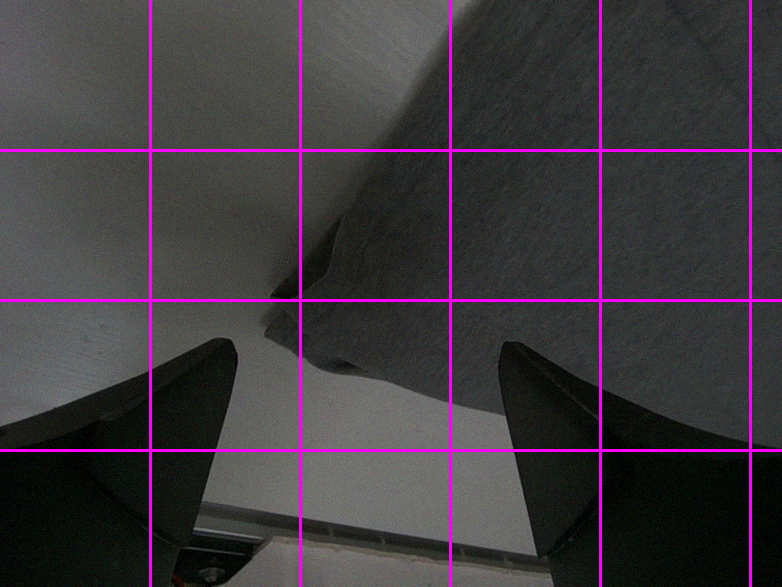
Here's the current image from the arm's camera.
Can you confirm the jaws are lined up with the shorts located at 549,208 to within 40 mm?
no
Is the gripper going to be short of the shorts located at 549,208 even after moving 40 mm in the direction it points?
yes
